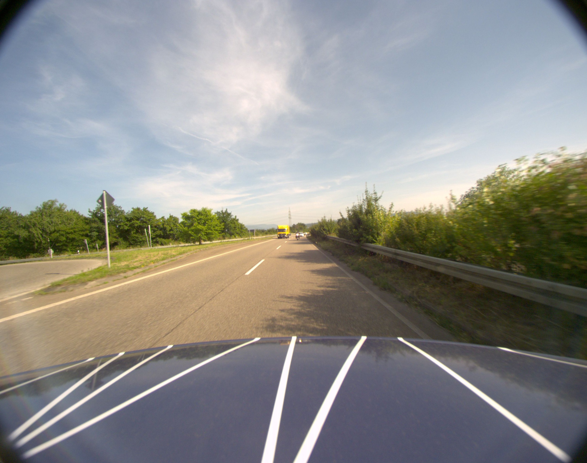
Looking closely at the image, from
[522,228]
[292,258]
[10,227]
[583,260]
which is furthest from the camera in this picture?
[10,227]

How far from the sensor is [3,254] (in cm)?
3365

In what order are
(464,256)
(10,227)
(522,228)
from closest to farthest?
1. (522,228)
2. (464,256)
3. (10,227)

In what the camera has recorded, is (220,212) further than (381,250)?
Yes

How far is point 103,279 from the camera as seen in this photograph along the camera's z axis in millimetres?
7127

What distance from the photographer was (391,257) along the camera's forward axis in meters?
6.75

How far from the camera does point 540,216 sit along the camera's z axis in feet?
9.61

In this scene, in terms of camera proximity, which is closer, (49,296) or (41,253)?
(49,296)

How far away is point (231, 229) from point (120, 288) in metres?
47.9

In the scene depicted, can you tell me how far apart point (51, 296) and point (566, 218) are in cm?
1072

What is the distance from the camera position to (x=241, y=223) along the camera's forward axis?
61.6 meters

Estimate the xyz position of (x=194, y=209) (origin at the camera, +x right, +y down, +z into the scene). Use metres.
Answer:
(-14.89, -3.66, 30.62)

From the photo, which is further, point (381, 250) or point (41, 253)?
point (41, 253)

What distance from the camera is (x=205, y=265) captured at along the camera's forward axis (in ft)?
36.3

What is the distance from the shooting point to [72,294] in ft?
19.6

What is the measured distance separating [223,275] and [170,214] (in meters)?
45.4

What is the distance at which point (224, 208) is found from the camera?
5581cm

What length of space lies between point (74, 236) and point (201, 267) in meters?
38.2

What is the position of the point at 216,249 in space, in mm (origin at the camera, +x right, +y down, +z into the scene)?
(-8238, 1638, 21771)

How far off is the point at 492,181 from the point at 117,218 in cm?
5629

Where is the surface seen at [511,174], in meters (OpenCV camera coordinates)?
(21.29, -5.80, 20.20)

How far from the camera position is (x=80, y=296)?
5.96 metres

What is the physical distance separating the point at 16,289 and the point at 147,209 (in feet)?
121
